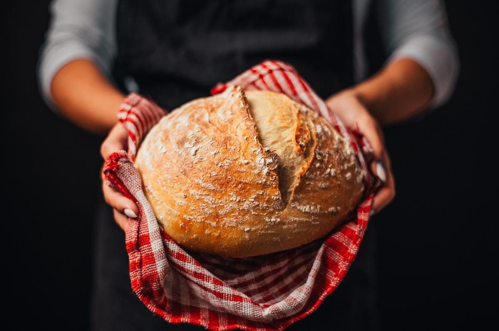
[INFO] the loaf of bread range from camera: 57 centimetres
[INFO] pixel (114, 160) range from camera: 58 centimetres
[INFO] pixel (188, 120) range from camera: 60 centimetres
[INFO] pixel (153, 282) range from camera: 56 centimetres
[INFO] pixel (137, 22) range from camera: 77 centimetres
